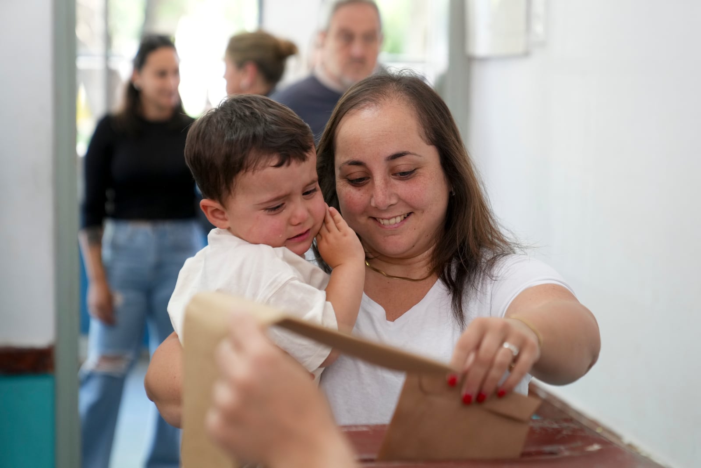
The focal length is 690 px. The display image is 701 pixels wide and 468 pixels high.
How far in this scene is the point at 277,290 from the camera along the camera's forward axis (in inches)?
43.4

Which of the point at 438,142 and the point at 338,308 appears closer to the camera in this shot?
the point at 338,308

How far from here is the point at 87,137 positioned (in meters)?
4.77

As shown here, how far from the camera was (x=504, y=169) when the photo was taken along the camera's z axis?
2840mm

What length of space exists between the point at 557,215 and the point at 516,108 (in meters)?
0.56

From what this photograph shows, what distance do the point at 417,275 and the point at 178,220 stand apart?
1.80m

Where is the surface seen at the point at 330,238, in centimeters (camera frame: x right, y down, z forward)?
(-4, 1, 128)

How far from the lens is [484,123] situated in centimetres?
305

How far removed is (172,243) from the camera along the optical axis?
9.70 ft

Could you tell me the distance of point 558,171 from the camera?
2.33 m

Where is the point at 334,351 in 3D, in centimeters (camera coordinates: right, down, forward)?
(-3, 20, 118)

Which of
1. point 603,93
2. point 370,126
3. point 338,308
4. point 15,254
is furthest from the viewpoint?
point 15,254

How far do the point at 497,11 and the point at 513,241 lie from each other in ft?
4.90

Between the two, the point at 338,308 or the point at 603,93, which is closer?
the point at 338,308

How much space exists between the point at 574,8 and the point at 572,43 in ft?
0.35

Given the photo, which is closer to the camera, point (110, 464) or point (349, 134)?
point (349, 134)

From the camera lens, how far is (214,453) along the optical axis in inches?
29.3

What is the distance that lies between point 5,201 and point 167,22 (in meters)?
2.91

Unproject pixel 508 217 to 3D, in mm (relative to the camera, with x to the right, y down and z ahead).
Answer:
(643, -68, 2820)

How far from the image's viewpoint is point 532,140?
2562mm

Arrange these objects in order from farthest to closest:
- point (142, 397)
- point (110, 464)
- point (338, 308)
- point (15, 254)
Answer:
point (142, 397)
point (110, 464)
point (15, 254)
point (338, 308)

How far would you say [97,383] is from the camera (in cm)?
293

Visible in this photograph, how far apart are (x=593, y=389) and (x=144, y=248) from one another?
6.06ft
